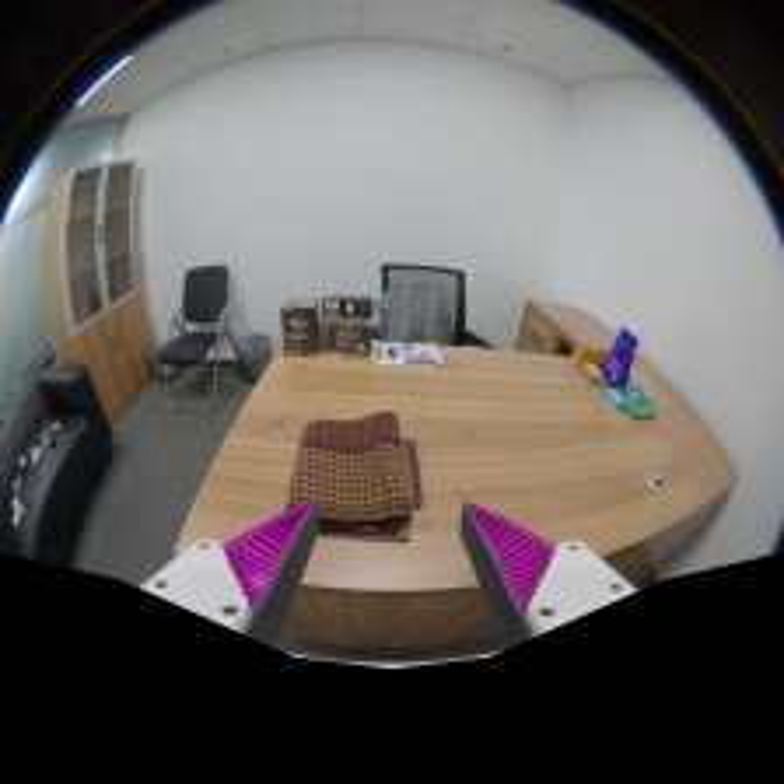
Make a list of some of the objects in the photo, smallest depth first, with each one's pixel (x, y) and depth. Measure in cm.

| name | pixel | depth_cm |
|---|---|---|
| brown checkered cloth | [362, 477] | 46.0 |
| green packet | [638, 404] | 70.3 |
| brown cardboard box | [299, 316] | 76.2 |
| brown cardboard box | [341, 337] | 80.4 |
| paper booklet | [383, 351] | 88.2 |
| orange box | [582, 351] | 89.1 |
| black mesh office chair | [418, 302] | 128.6 |
| wooden cabinet | [540, 334] | 145.3 |
| black trash bin | [253, 351] | 187.5 |
| black mesh office chair | [201, 323] | 188.3 |

